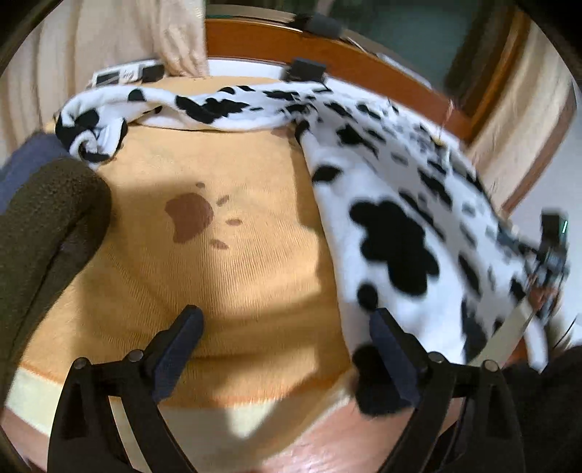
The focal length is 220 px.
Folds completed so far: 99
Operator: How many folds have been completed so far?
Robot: 99 folds
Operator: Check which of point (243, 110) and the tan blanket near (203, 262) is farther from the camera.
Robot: Point (243, 110)
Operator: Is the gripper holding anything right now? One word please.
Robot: Nothing
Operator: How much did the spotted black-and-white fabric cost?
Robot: The photo doesn't show its price, so I can't tell.
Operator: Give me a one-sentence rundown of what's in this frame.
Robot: A wide-angle view of black gripper fingers over a tan blanket with a brown paw print, next to a white fabric with black spots, with curtains and a window behind.
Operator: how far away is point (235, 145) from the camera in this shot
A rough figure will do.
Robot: About 0.22 meters
